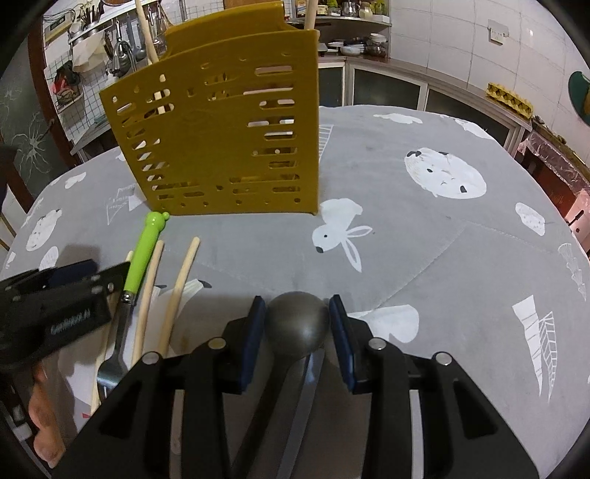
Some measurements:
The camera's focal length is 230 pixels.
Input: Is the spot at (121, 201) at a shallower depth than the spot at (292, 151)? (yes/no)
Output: no
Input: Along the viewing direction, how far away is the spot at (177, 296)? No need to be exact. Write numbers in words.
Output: thirteen centimetres
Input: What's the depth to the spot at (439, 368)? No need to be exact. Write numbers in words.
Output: six centimetres
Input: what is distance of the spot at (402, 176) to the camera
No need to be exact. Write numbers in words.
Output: nineteen centimetres
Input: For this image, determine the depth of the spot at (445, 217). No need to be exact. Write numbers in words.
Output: sixteen centimetres
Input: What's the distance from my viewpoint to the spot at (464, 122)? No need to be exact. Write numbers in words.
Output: thirty centimetres
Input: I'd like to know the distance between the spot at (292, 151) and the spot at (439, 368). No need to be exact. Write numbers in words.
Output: fourteen centimetres
